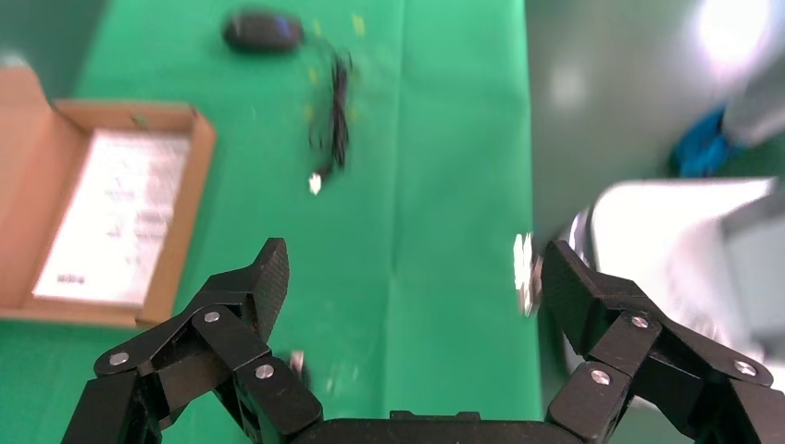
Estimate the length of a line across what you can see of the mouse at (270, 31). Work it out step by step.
True span ≈ 9.7 cm
Edges: (224, 31), (303, 31)
Apparent span = 303 − 224 = 79 px
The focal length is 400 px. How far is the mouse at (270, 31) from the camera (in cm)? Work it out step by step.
Distance = focal length × true span / apparent span = 400 × 9.7 / 79 = 49.1 cm
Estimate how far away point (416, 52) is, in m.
0.499
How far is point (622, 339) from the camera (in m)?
0.097
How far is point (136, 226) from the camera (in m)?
0.439
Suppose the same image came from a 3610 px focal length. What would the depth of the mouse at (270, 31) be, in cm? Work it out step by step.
Distance = focal length × true span / apparent span = 3610 × 9.7 / 79 = 443.3 cm
